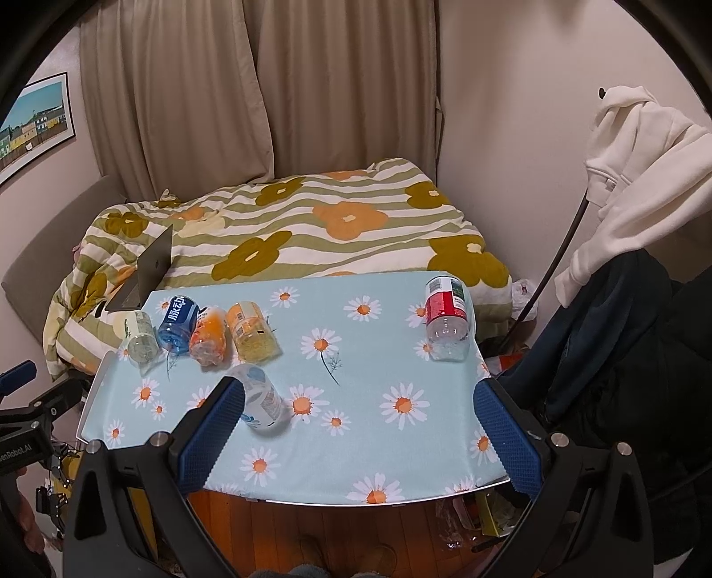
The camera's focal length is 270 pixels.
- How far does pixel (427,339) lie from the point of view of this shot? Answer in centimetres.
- 41.8 cm
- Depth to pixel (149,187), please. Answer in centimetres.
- 131.9 cm
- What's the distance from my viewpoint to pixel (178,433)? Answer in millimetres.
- 69 mm
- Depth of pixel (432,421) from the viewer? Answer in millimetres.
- 322 mm
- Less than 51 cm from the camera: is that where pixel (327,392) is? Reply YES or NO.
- YES
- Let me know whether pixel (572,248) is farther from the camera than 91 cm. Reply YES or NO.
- NO
